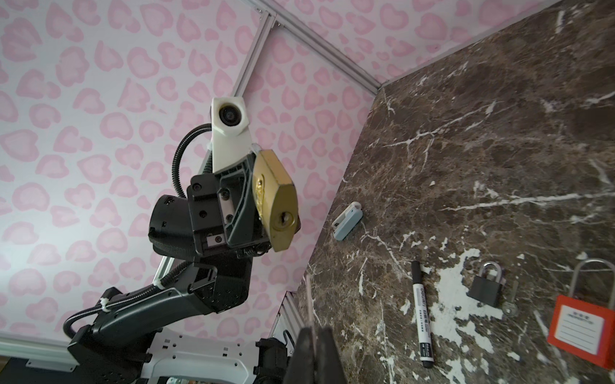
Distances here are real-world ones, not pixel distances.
The direct distance between the spot at pixel (505, 167) and the spot at pixel (412, 323) works out to 10.2 inches.
Along the camera's viewing axis, the spot at pixel (531, 230) is 11.3 inches out.
The camera's distance to the spot at pixel (432, 297) comes out to 14.4 inches.
Checking the spot at pixel (559, 49) against the spot at pixel (107, 21), the farther from the camera turns out to be the spot at pixel (107, 21).
The actual distance between the spot at pixel (531, 230) and the spot at pixel (559, 49) is close to 9.9 inches.
The range from the camera to the spot at pixel (505, 167) is 13.6 inches.
The camera sees the spot at pixel (146, 52) at a depth of 26.5 inches.
From the viewpoint of this photo, the spot at pixel (412, 323) is 14.9 inches away.
